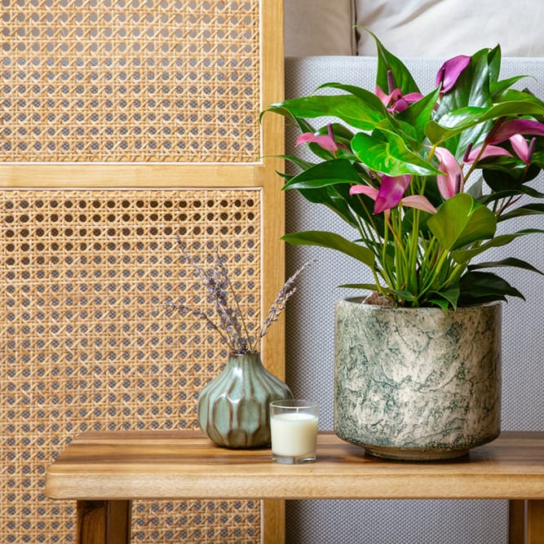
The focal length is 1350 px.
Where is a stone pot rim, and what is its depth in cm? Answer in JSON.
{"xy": [411, 310], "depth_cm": 123.8}
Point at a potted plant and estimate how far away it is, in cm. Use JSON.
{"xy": [424, 242], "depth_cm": 126.1}
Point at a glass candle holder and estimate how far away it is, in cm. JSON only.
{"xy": [294, 431], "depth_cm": 124.2}
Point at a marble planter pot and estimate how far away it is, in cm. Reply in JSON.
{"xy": [416, 378], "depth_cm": 123.7}
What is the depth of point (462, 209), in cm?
117.1
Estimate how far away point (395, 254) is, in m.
1.27
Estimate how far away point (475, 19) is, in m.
1.65
